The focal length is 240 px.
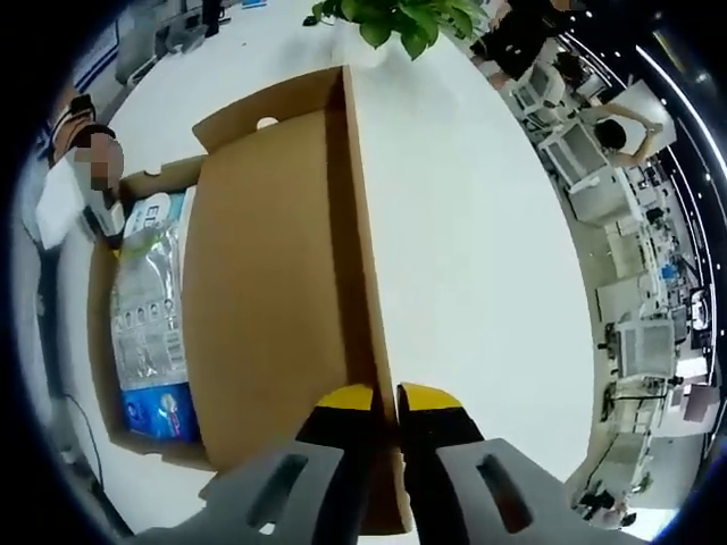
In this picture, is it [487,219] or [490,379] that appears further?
[487,219]

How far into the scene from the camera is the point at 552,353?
34.5 cm

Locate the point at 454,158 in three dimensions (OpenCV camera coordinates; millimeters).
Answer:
(139, -212, 380)

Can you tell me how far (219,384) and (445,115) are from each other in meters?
0.57

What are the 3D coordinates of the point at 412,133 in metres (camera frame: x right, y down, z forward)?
(0.062, -0.251, 0.366)

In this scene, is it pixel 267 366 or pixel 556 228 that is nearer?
pixel 267 366

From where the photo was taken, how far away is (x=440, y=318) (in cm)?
29.1

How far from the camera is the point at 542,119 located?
126.9 centimetres

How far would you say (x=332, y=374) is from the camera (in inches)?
4.85

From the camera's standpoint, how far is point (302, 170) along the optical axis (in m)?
0.16

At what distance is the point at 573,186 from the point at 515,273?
168.7cm

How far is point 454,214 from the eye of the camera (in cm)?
34.2

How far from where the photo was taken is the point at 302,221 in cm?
14.7

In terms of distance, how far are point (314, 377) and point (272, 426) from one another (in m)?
0.05

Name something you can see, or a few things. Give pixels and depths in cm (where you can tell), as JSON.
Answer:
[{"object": "person", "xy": [85, 170]}, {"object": "raised lid", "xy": [273, 295], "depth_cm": 13.7}, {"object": "green plant", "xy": [398, 17]}, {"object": "silver pouch", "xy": [142, 312]}]

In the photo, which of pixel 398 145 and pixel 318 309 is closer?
pixel 318 309

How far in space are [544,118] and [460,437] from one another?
2.19 metres

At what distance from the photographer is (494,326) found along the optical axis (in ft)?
1.03
